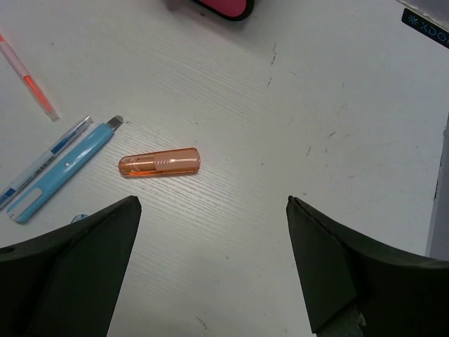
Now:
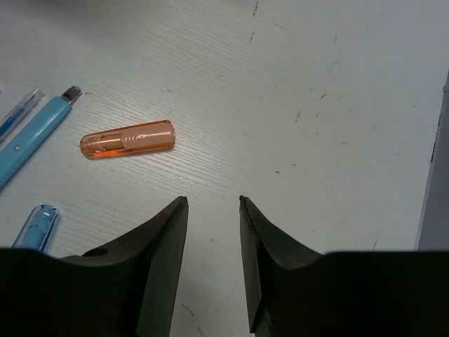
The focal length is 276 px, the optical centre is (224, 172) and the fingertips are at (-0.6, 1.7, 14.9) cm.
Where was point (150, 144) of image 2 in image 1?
[178, 167]
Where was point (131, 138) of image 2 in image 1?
[162, 162]
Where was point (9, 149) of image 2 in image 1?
[60, 165]
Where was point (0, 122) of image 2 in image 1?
[56, 142]
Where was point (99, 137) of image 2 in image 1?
[135, 159]
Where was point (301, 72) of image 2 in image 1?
[312, 113]
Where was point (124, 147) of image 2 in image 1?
[156, 169]
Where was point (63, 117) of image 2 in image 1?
[106, 141]
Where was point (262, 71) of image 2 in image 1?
[278, 110]
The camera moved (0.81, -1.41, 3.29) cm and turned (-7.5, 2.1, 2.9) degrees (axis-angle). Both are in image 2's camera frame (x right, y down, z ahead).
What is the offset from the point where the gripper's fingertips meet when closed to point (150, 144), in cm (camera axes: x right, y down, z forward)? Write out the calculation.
Same point in image 1: (178, 167)
Lens distortion: small
Corrected for the turn = (178, 167) rotated by (7.5, -2.1, -2.9) degrees = (166, 133)
Disparity in x = 166 - 150 = 16 px
Pixels from centre = 166 - 224 = -58 px
Depth = (focal length * move right - pixels from centre * move ahead) / disparity = (276 * 0.81 - (-58) * 3.29) / 16 = (223.56 - (-190.82)) / 16 = 414.38 / 16 = 25.9 cm
Right of the camera = (x - centre x) * depth / focal length = (150 - 224) * 25.9 / 276 = -6.9 cm
Down from the camera = (y - centre y) * depth / focal length = (144 - 172) * 25.9 / 276 = -2.6 cm
From the fingertips = (right, down, depth) - fingertips = (-6.9, -2.6, 25.9) - (-0.6, 1.7, 14.9) = (-6.3, -4.3, 11.0) cm
Between the fingers? no
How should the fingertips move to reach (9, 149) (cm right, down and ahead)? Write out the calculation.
Same point in image 1: (60, 165)
Lens distortion: small
Corrected for the turn = (60, 165) rotated by (7.5, -2.1, -2.9) degrees = (43, 137)
Disparity in x = 43 - 9 = 34 px
Pixels from centre = 43 - 224 = -181 px
Depth = (focal length * move right - pixels from centre * move ahead) / disparity = (276 * 0.81 - (-181) * 3.29) / 34 = (223.56 - (-595.49)) / 34 = 819.05 / 34 = 24.1 cm
Right of the camera: about -19.1 cm
Down from the camera: about -2.1 cm
From the fingertips = (right, down, depth) - fingertips = (-19.1, -2.1, 24.1) - (-0.6, 1.7, 14.9) = (-18.5, -3.8, 9.2) cm
Between the fingers? no
